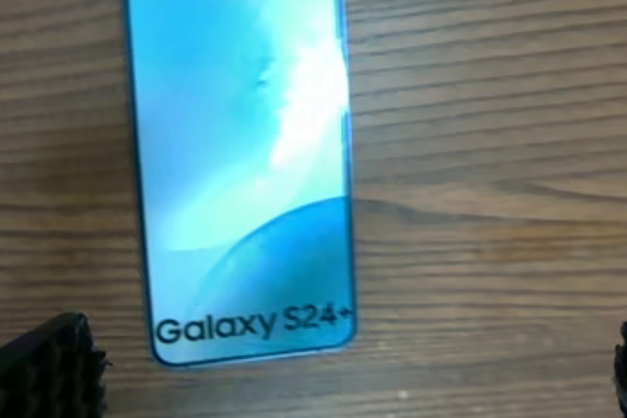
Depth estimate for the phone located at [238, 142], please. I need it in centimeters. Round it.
about 21cm
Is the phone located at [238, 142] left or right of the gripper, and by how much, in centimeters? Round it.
4cm left
